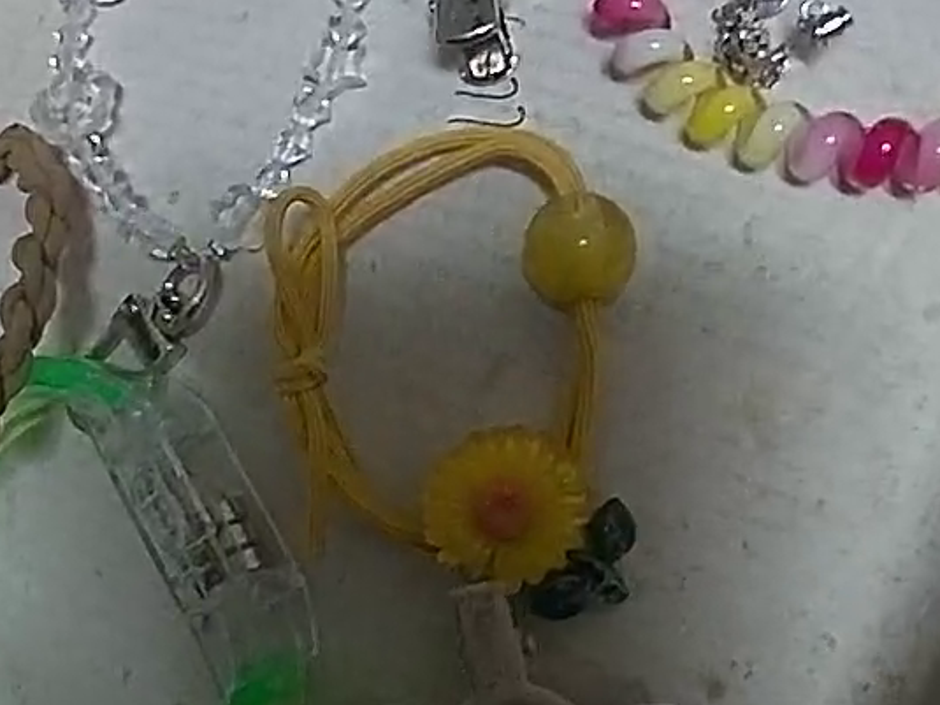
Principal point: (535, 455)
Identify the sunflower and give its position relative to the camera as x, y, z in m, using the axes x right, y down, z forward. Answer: (-0.001, 0.003, 0.127)
